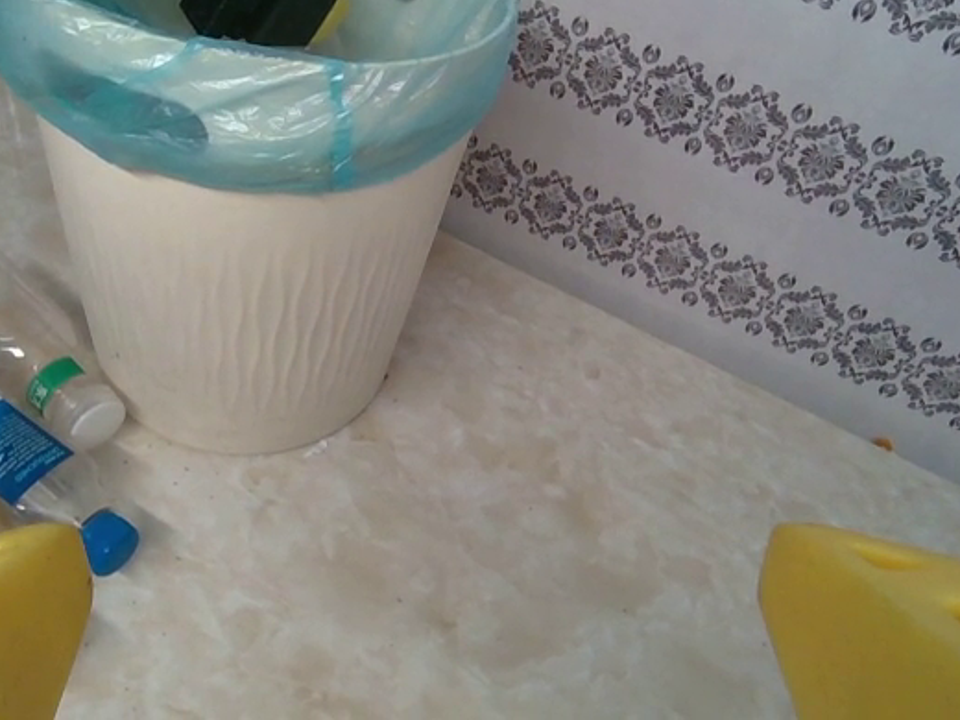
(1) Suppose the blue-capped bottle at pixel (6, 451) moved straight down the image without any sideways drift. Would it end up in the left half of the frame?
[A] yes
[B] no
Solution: [A] yes
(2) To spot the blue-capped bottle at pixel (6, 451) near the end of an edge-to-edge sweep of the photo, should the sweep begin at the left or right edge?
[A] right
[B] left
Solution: [A] right
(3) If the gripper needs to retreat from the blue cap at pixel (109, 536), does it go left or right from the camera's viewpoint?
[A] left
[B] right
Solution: [B] right
